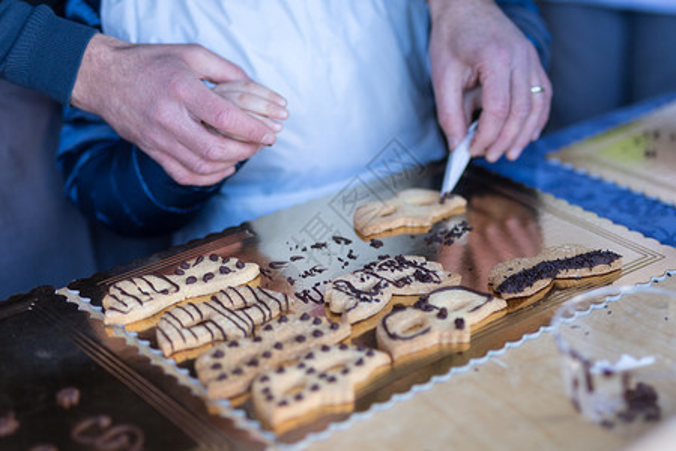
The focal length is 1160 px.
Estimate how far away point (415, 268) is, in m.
0.827
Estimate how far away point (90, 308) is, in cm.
79.4
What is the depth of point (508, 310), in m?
0.786
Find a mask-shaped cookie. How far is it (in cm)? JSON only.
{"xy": [173, 287], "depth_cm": 80.4}
